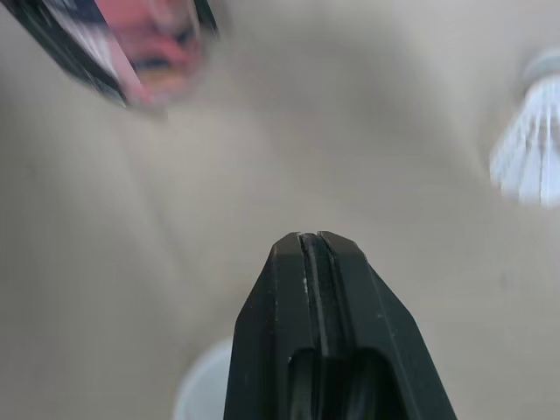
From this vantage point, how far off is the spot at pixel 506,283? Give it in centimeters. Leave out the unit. 17
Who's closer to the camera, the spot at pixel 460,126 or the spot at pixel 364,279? spot at pixel 364,279
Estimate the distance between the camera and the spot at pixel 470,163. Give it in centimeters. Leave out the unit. 18
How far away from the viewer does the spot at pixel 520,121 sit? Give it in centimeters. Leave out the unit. 18
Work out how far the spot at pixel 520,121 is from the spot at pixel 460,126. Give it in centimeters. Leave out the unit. 3
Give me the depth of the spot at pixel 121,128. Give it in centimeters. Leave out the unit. 18
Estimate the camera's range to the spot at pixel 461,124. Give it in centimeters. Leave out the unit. 19
